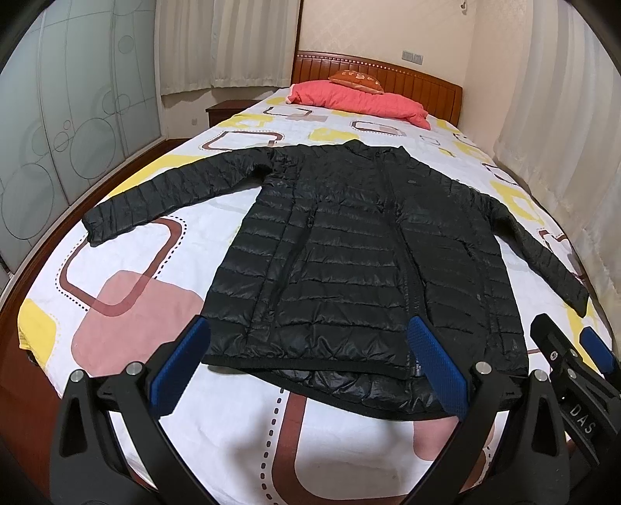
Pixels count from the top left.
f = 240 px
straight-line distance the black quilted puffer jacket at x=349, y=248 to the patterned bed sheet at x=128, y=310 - 34.0 cm.
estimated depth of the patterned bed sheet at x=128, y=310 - 25.2 cm.
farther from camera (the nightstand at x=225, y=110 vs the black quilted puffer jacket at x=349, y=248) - The nightstand.
